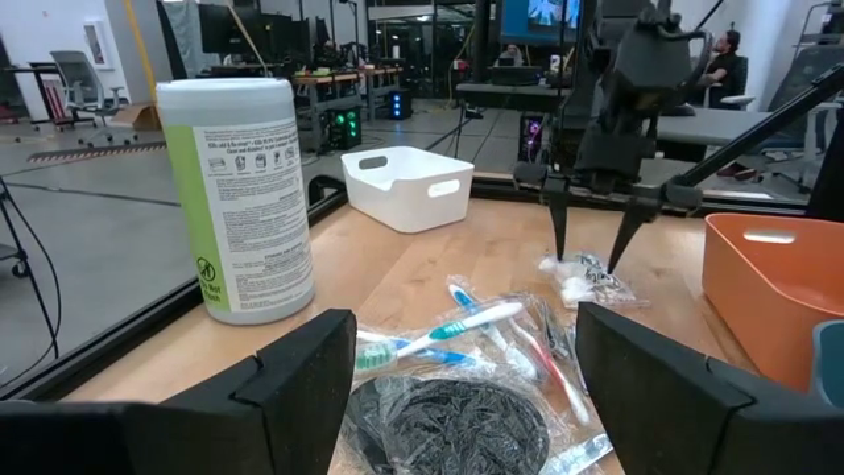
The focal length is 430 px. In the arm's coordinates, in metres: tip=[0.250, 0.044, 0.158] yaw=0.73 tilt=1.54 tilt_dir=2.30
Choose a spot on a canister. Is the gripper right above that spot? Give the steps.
Canister: pixel (235, 198)
Going straight down, the gripper lands: below the image
Gap right in the image ≈ -0.166 m
Gap up in the image ≈ 0.242 m
Image right, in the arm's axes = (cos(yaw), sin(yaw)) = (cos(0.73), sin(0.73)) = (0.745, 0.667)
Image up, in the arm's axes = (-sin(yaw), cos(yaw)) = (-0.667, 0.745)
Move = gap right × image right + gap up × image up = -0.166 × (0.745, 0.667) + 0.242 × (-0.667, 0.745) = (-0.285, 0.070) m
Goal = tip + move = (0.250, 0.044) + (-0.285, 0.070) = (-0.035, 0.114) m
Length of the move = √((-0.285)² + 0.070²) = 0.293 m
Lined up (within 0.02 m)? 0.293 ≥ 0.02, so no
